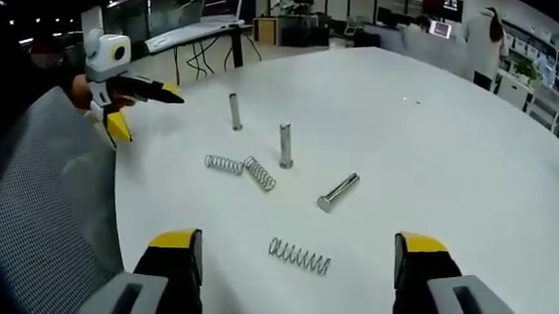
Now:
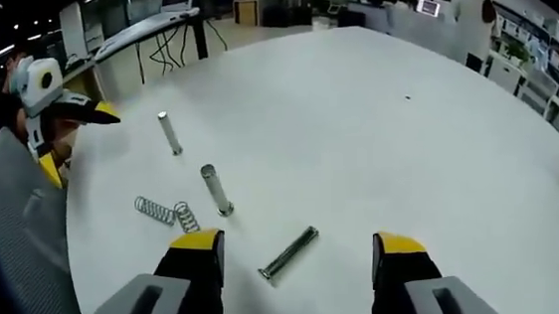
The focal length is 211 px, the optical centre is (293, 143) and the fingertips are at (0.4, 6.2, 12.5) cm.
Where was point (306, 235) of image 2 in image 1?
[352, 178]
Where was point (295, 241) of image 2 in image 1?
[345, 181]
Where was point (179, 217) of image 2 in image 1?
[248, 168]
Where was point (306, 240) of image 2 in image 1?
[351, 181]
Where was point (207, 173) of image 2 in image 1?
[283, 125]
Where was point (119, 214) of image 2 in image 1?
[185, 169]
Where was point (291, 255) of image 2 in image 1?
[343, 190]
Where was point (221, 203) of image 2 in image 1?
[287, 155]
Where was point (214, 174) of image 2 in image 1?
[289, 127]
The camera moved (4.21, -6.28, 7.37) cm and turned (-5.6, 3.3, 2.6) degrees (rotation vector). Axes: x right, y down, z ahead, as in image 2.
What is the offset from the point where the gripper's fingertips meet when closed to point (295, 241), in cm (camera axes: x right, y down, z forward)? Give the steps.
In image 1: (345, 181)
Lens distortion: too large to triangulate
Depth ~ 15.8 cm
Right of the camera ~ 0.2 cm
Down from the camera ~ 7.9 cm
From the fingertips = (right, down, depth) - fingertips = (0.2, 7.9, 15.8) - (0.4, 6.2, 12.5) = (-0.2, 1.7, 3.3) cm
Between the fingers? no
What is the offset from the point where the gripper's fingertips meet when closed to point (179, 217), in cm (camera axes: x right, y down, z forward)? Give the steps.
In image 1: (248, 168)
Lens distortion: too large to triangulate
Depth ~ 17.6 cm
Right of the camera ~ -11.1 cm
Down from the camera ~ 7.2 cm
From the fingertips = (right, down, depth) - fingertips = (-11.1, 7.2, 17.6) - (0.4, 6.2, 12.5) = (-11.5, 1.0, 5.1) cm
Between the fingers? no
